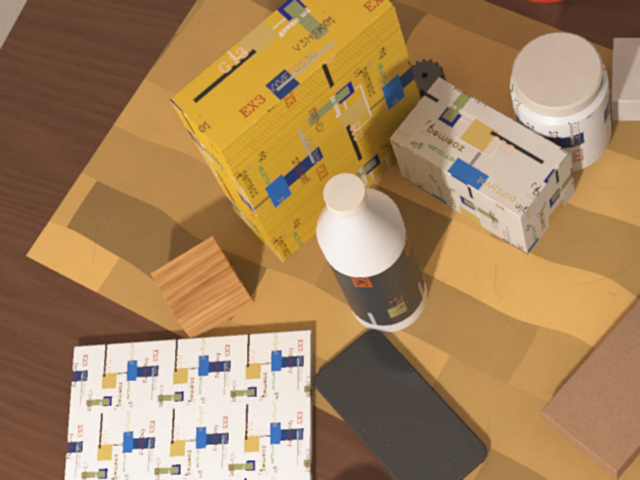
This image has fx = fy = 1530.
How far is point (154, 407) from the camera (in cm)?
125.3
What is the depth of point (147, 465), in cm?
123.4
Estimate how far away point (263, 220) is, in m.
1.223
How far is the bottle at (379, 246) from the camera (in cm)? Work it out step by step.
True span ≈ 6.2 cm
Edges: (332, 269), (407, 234)
Apparent span = sqrt((407 - 332)^2 + (269 - 234)^2) = 83 px
Distance = focal length * true span / apparent span = 1530 * 6.2 / 83 = 114.3 cm
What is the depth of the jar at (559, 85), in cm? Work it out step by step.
True span ≈ 9.2 cm
Edges: (556, 32), (563, 148)
Apparent span = sqrt((563 - 556)^2 + (148 - 32)^2) = 116 px
Distance = focal length * true span / apparent span = 1530 * 9.2 / 116 = 121.3 cm
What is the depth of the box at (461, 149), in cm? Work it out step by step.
True span ≈ 14.6 cm
Edges: (407, 116), (559, 210)
Apparent span = sqrt((559 - 407)^2 + (210 - 116)^2) = 179 px
Distance = focal length * true span / apparent span = 1530 * 14.6 / 179 = 124.8 cm
